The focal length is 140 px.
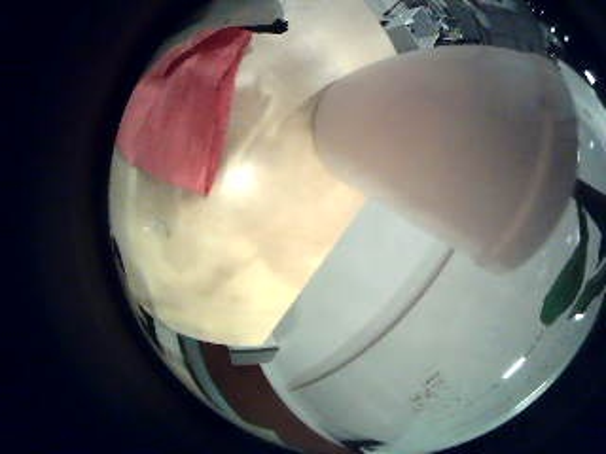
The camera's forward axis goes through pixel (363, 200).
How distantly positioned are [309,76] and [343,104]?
82mm

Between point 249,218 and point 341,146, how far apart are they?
14.4cm

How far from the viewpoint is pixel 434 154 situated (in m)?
0.060

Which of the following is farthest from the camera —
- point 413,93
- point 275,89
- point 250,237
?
point 250,237

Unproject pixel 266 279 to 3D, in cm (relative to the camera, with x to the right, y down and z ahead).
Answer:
(-16.4, 13.3, 18.9)

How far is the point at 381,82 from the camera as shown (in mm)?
75

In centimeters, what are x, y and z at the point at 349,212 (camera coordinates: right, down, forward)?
(-2.6, 2.3, 25.6)

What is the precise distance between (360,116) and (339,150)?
0.038 m

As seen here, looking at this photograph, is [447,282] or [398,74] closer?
[398,74]

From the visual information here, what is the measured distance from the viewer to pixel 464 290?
413mm

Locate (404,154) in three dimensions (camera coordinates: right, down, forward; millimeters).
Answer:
(22, -25, 73)

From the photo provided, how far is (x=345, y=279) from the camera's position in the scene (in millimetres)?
678

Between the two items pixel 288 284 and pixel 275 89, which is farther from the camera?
pixel 288 284

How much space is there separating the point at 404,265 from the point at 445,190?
1.998 feet

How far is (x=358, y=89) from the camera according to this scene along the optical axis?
90 millimetres

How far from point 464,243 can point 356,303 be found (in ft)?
2.364

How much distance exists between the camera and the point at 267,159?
137 millimetres

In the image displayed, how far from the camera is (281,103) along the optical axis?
120mm

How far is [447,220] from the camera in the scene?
7.0 centimetres

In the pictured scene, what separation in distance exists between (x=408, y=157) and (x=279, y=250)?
217 millimetres

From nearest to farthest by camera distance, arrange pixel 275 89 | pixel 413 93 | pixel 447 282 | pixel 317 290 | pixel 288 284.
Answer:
pixel 413 93
pixel 275 89
pixel 288 284
pixel 447 282
pixel 317 290

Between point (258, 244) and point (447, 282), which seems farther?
point (447, 282)

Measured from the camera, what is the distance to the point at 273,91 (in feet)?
0.358
